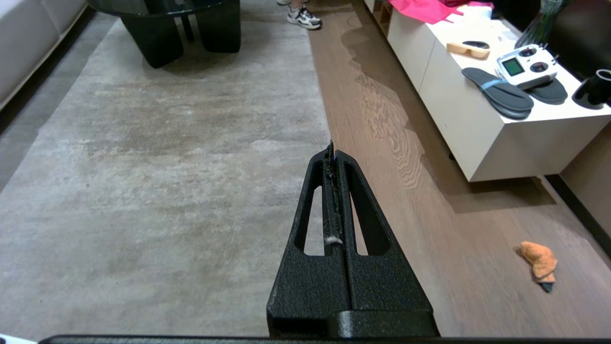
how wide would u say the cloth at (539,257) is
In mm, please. 81
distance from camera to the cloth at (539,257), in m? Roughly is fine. 1.03
